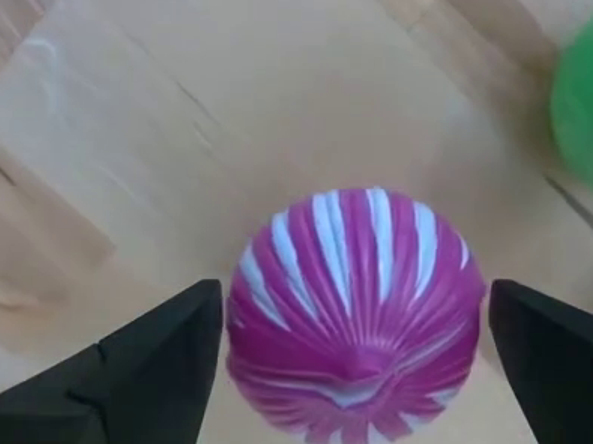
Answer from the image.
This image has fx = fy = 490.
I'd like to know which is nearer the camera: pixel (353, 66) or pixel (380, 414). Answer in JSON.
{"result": "pixel (380, 414)"}

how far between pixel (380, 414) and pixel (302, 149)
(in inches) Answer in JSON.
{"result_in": 2.7}

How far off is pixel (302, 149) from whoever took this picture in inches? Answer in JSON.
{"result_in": 5.2}

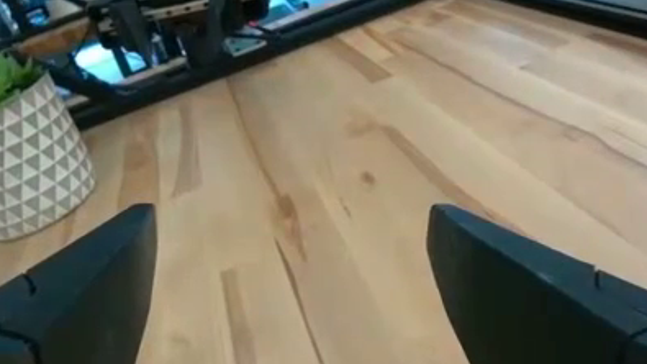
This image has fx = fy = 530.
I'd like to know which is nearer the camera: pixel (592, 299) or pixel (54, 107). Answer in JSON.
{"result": "pixel (592, 299)"}

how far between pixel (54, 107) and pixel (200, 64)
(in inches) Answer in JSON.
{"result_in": 9.9}

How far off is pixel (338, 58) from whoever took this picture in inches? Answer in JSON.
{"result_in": 26.2}

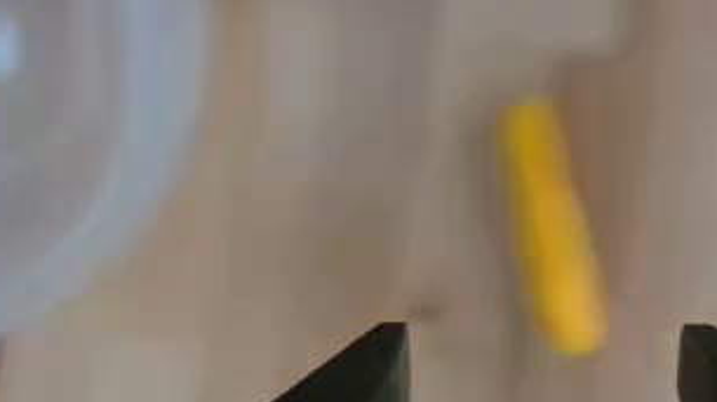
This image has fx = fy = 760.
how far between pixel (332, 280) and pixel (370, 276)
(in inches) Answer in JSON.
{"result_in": 0.4}

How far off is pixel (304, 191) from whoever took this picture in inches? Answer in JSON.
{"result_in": 7.8}

